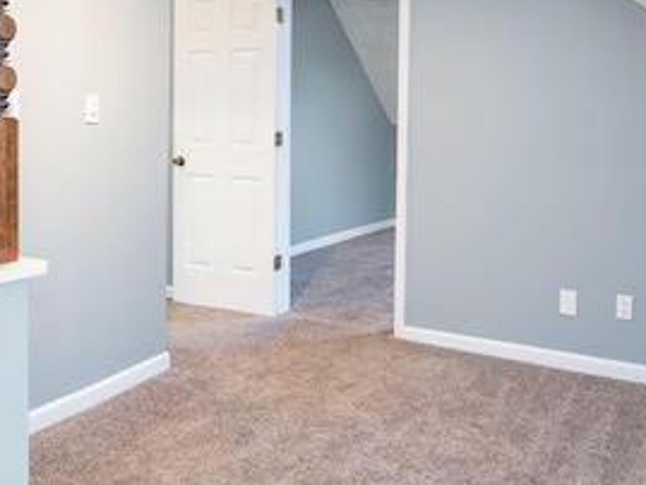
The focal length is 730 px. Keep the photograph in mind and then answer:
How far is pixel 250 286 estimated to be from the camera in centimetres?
464

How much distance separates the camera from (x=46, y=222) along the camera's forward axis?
3.00 metres

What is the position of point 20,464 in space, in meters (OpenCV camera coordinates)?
(-0.65, 0.47, 1.69)

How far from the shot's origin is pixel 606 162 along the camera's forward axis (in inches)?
139

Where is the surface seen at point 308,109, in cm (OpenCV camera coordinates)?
(-12, -118, 631)

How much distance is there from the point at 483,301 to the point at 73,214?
2.10 meters

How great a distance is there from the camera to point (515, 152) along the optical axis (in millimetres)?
3736

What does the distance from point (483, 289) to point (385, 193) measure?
377 centimetres

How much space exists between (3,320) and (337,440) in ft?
5.48

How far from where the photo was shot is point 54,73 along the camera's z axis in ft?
9.60

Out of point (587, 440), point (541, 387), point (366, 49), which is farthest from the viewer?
point (366, 49)

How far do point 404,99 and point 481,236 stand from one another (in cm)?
86

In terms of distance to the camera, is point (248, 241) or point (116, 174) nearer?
point (116, 174)

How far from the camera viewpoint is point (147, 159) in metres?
3.44

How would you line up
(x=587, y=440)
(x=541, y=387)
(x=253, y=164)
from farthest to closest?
1. (x=253, y=164)
2. (x=541, y=387)
3. (x=587, y=440)

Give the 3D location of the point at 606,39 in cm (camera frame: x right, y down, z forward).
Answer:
(139, -99, 342)

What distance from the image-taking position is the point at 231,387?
11.5ft

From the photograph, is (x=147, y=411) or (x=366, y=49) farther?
(x=366, y=49)

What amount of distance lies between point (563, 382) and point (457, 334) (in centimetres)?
64

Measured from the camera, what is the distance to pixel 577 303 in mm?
3671

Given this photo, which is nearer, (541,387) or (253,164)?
(541,387)

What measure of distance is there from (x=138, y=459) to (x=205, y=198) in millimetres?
2179

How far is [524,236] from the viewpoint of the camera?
3769 mm
